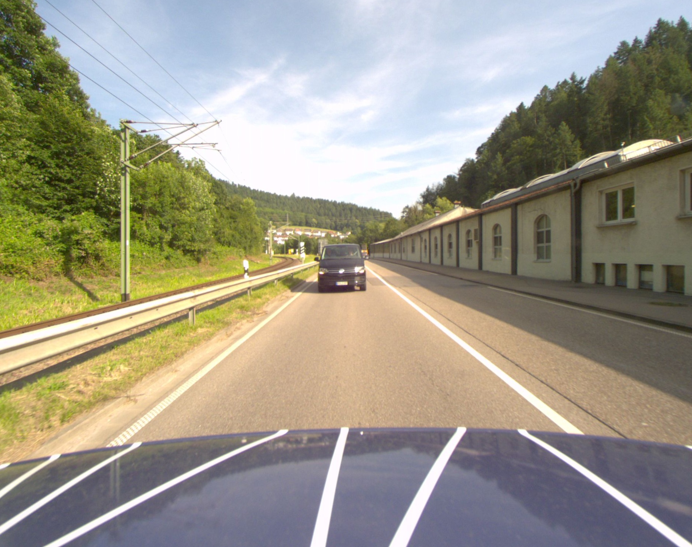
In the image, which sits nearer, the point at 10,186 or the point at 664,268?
the point at 664,268

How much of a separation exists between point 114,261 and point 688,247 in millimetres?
28154

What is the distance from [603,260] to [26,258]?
2496 cm

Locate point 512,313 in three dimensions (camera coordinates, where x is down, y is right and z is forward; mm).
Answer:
(995, 4250, 8887)

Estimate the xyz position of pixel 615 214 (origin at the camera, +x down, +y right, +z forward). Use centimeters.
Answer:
(-235, 1066, 1357)

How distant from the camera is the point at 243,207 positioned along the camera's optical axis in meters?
77.8

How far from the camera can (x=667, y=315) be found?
7505 mm

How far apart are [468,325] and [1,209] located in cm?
2711

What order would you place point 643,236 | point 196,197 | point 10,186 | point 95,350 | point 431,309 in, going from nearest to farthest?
point 95,350 → point 431,309 → point 643,236 → point 10,186 → point 196,197

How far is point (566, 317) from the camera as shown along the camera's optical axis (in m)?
8.21

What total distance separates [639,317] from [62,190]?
35.9m

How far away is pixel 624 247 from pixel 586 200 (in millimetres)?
2558

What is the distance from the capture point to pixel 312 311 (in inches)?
397

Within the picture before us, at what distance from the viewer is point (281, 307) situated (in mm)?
10907

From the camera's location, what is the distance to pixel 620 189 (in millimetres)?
11607

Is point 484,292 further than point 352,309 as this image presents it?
Yes

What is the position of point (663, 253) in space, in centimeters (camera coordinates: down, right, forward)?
(-61, 922, 1004)

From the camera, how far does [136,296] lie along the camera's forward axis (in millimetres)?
18788

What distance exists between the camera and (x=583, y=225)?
1328 centimetres

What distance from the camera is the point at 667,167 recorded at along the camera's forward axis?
9718mm

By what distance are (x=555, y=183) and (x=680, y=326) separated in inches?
836

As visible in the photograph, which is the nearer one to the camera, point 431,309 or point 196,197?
point 431,309

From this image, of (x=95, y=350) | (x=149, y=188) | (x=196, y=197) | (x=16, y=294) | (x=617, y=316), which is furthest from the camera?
(x=196, y=197)
